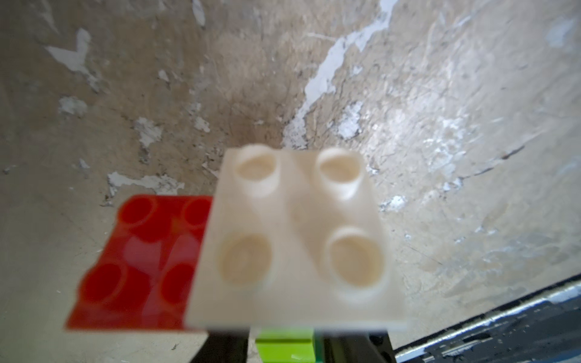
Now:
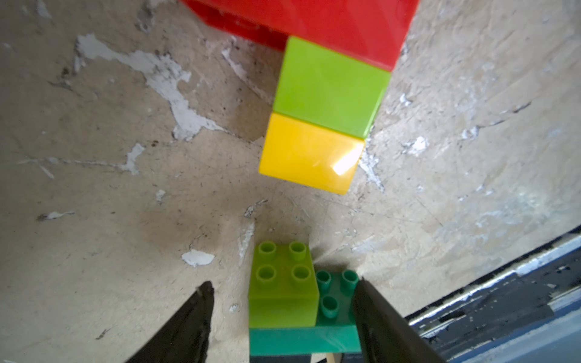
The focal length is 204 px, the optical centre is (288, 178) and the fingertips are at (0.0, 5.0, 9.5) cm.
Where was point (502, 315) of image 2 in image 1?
[540, 338]
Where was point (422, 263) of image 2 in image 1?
[428, 295]
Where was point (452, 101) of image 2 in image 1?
[424, 161]
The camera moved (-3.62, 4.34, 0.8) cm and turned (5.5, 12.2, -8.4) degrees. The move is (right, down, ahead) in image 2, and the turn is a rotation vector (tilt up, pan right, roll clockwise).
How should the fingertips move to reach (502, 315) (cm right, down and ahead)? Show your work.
In image 1: (540, 338)
Lens distortion: small
With the camera's turn undone = (540, 338) rotated by (-5.5, -12.2, 8.4) degrees = (444, 365)
Disparity in x = 444 - 502 = -58 px
Pixels from centre = 444 - 288 = 156 px
Depth = (focal length * move right - pixels from centre * move ahead) / disparity = (204 * (-3.62) - 156 * 0.8) / (-58) = (-738.48 - 124.8) / (-58) = -863.28 / (-58) = 14.9 cm
Right of the camera: about 15.7 cm
Down from the camera: about 9.5 cm
Offset = (right, down, depth) - fingertips = (15.7, 9.5, 14.9) - (0.0, 5.0, 9.5) = (15.7, 4.5, 5.4) cm
Between the fingers? no
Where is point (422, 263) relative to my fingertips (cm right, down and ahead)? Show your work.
In image 1: (428, 295)
Lens distortion: small
With the camera's turn undone = (428, 295) rotated by (-5.5, -12.2, 8.4) degrees = (360, 324)
Disparity in x = 360 - 422 = -62 px
Pixels from centre = 360 - 288 = 72 px
Depth = (focal length * move right - pixels from centre * move ahead) / disparity = (204 * (-3.62) - 72 * 0.8) / (-62) = (-738.48 - 57.6) / (-62) = -796.08 / (-62) = 12.8 cm
Right of the camera: about 8.5 cm
Down from the camera: about 5.0 cm
Offset = (right, down, depth) - fingertips = (8.5, 5.0, 12.8) - (0.0, 5.0, 9.5) = (8.5, 0.0, 3.3) cm
Between the fingers? no
